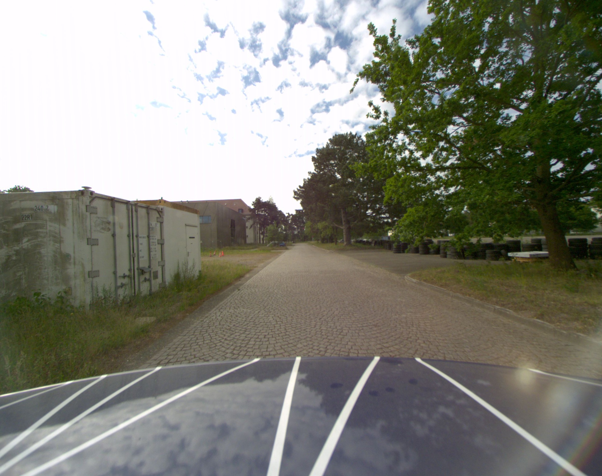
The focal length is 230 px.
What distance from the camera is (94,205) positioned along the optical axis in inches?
186

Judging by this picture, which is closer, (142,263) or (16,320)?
(16,320)

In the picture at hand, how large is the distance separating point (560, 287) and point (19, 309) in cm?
1186

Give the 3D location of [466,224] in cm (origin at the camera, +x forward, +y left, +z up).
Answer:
(1039, -736, 59)

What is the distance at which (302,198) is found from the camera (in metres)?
34.2

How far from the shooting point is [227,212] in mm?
55834

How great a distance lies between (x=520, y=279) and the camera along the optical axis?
6772 millimetres

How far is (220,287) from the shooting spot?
784 cm

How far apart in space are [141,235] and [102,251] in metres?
1.23

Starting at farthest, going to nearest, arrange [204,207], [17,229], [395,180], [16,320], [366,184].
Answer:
[204,207] → [366,184] → [395,180] → [17,229] → [16,320]

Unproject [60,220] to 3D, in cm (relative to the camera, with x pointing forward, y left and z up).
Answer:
(438, 455, 33)

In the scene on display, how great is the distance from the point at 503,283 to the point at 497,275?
0.38m

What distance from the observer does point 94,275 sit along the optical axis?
4.63 meters

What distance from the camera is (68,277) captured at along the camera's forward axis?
439 centimetres

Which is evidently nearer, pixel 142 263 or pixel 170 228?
pixel 142 263

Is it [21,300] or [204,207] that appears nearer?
[21,300]

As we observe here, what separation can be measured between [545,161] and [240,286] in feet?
31.0

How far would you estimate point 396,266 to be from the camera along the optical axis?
42.7 feet

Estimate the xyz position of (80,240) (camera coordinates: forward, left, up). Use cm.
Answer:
(437, 418, -5)

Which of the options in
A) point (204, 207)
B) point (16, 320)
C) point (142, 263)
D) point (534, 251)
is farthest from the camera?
point (204, 207)

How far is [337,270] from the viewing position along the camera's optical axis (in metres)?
12.2

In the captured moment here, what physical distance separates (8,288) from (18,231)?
1.13 m

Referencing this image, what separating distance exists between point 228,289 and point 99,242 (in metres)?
3.93
